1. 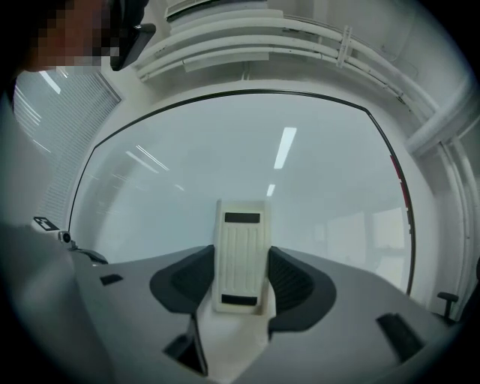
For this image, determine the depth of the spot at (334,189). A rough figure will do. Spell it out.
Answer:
Thirteen centimetres.
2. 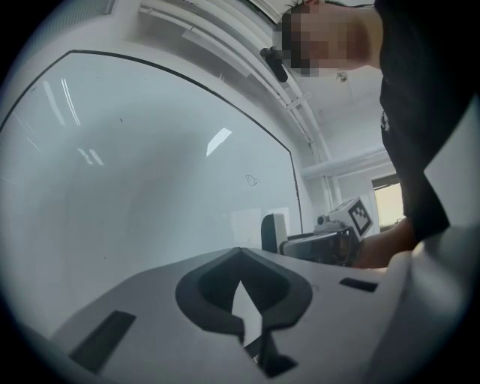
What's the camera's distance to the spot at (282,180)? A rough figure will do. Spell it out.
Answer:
Fifty-three centimetres.
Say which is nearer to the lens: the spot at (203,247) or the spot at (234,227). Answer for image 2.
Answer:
The spot at (203,247).
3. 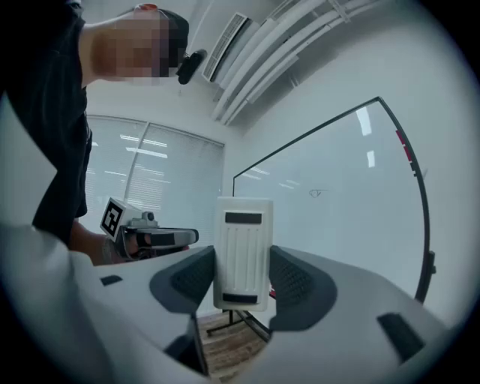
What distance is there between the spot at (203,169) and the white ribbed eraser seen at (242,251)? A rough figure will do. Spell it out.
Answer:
One hundred forty-four centimetres.
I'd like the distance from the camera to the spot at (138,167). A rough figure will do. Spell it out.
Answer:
One hundred two centimetres.
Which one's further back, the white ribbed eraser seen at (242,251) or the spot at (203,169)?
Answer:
The spot at (203,169).
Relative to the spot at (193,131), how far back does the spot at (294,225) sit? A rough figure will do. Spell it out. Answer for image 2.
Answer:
Twenty-six centimetres.
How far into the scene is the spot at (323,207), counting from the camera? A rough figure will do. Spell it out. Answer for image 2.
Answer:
One hundred eighty-one centimetres.
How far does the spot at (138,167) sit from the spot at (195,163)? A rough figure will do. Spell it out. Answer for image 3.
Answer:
Sixty-eight centimetres.
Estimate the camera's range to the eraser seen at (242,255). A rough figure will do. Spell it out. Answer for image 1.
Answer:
Nine centimetres.
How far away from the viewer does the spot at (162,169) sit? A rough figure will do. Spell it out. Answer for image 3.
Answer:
One hundred sixteen centimetres.
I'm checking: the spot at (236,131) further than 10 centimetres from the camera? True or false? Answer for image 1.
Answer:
True.
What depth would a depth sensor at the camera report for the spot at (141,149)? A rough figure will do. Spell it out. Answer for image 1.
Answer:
Twenty-one centimetres.
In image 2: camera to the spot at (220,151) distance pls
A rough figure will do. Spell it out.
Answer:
Thirty-one centimetres.
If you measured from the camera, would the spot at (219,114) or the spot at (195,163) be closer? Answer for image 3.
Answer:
The spot at (195,163).
